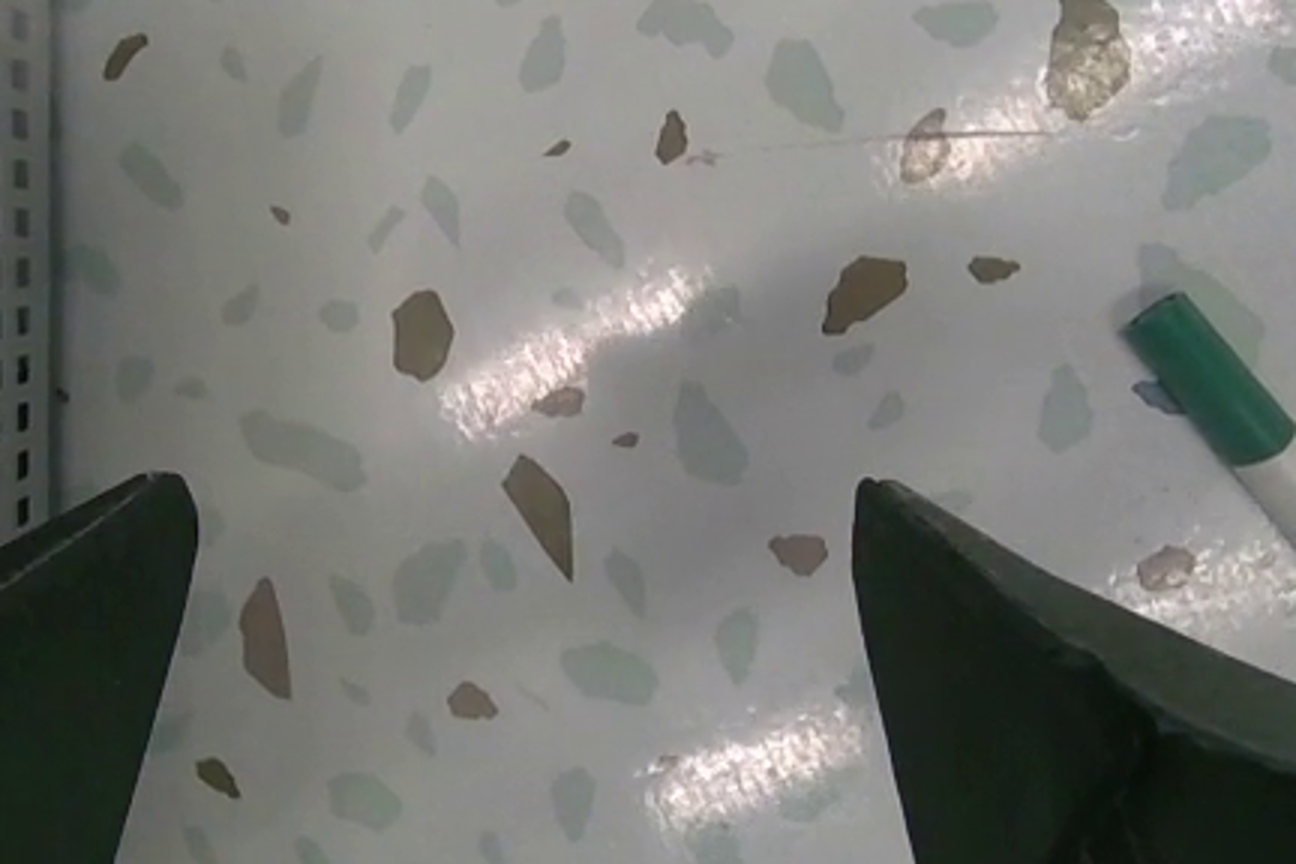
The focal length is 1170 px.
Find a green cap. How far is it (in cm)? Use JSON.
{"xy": [1195, 361], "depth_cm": 20.1}
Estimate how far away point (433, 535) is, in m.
0.251
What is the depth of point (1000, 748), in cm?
9.7
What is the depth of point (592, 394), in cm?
24.0
